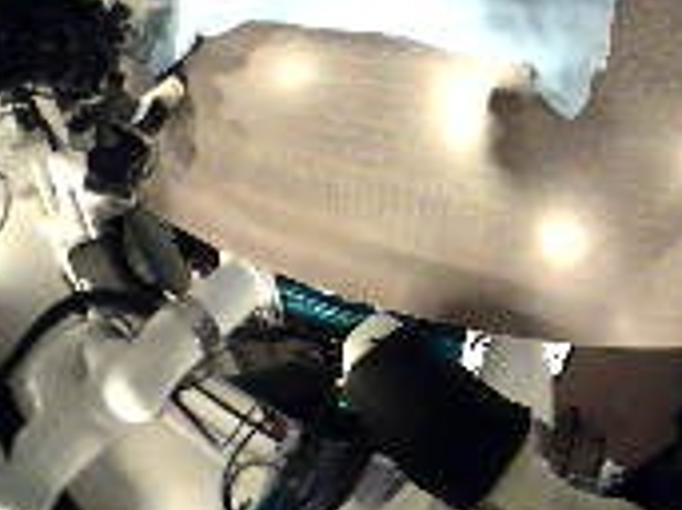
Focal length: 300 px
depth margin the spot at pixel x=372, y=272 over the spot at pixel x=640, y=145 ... 17.3 centimeters.
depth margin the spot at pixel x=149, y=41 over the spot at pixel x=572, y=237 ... 8.1 centimeters.
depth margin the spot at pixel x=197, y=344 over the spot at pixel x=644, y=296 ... 26.6 centimeters.
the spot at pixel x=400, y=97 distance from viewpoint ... 18.8 centimeters.
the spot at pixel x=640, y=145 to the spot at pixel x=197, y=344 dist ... 54.9 centimeters.
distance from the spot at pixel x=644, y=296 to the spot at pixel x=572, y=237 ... 9.6 centimeters.
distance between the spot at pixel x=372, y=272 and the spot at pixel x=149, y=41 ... 35.8 centimeters.
